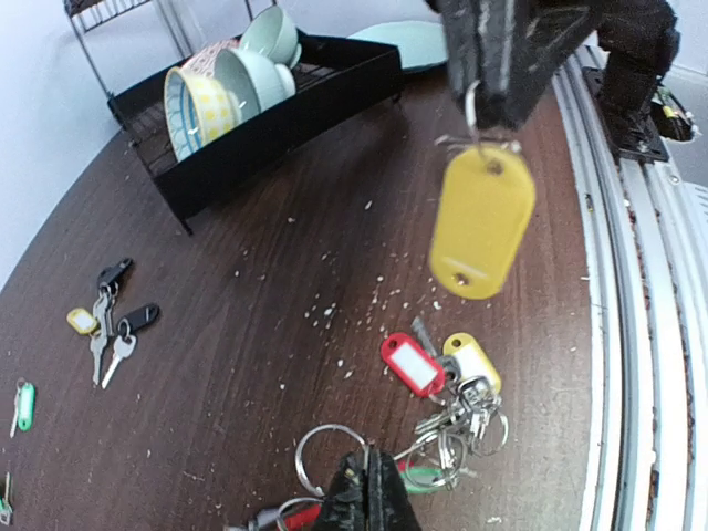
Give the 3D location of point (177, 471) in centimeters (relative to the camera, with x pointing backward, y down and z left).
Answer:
(-20.8, 13.3, 12.8)

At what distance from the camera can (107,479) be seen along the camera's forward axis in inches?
8.16

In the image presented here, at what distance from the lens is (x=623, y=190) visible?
0.285m

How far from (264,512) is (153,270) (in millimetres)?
242

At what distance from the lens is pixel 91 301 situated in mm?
311

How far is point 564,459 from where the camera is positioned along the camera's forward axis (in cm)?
17.8

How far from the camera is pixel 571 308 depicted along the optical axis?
0.229m

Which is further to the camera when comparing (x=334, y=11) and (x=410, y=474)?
(x=334, y=11)

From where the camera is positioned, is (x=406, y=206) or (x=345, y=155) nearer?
(x=406, y=206)

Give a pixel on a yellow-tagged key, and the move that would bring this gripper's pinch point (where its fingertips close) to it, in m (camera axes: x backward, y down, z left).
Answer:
[481,221], offset (0.006, -0.066, -0.028)

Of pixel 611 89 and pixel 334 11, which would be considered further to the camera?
pixel 334 11

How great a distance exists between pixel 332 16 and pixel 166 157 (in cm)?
38.8

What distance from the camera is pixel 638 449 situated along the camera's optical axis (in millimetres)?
168

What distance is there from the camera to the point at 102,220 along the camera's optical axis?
0.386 m

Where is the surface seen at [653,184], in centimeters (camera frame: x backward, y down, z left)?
(-27.6, -8.9, -27.7)

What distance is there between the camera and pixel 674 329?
20.2cm

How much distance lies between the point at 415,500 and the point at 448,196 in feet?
0.565

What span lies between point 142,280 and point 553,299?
13.88 inches
